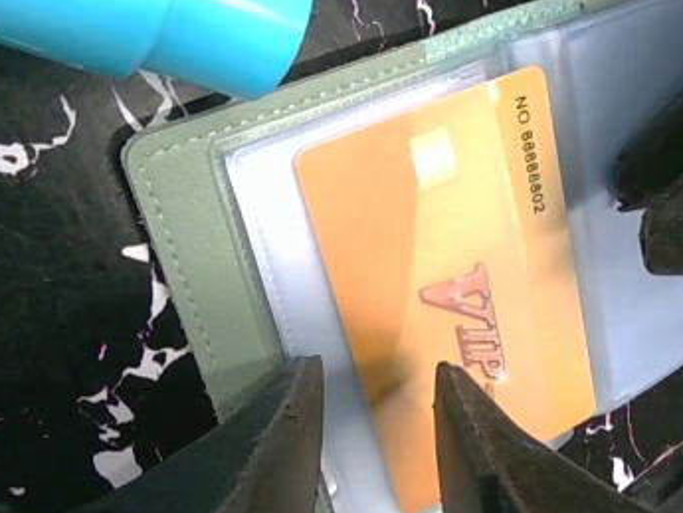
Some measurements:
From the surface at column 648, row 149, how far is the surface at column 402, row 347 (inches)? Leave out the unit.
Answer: 2.7
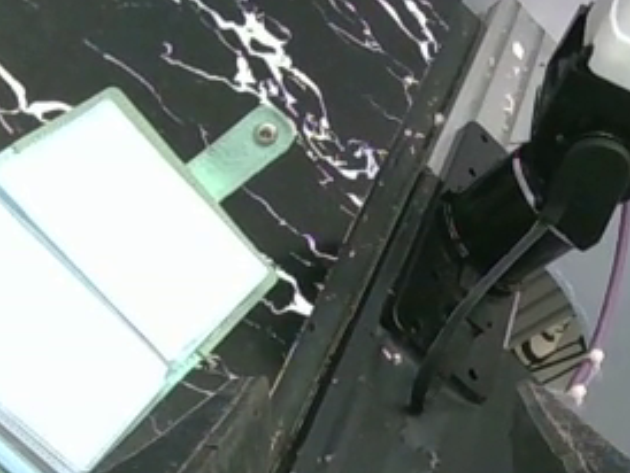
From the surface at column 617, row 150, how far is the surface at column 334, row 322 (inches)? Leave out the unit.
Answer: 6.0
